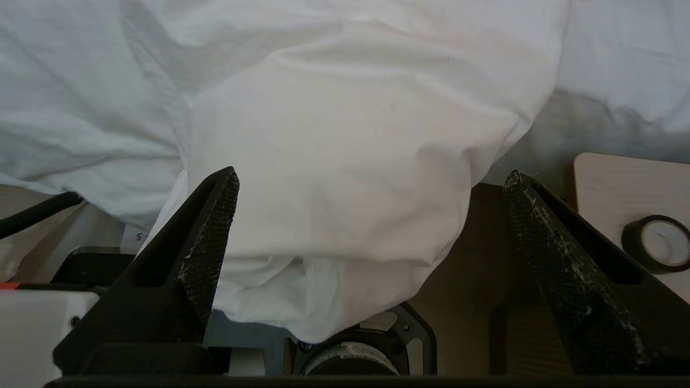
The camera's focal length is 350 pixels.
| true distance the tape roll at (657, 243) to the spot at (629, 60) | 19.9 centimetres |
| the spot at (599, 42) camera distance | 37.4 centimetres |
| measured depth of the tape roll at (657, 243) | 35.5 centimetres |
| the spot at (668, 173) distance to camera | 39.6 centimetres |
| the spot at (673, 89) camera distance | 37.6 centimetres |
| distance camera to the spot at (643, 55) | 37.6 centimetres |
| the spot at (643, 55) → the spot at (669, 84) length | 4.2 centimetres |
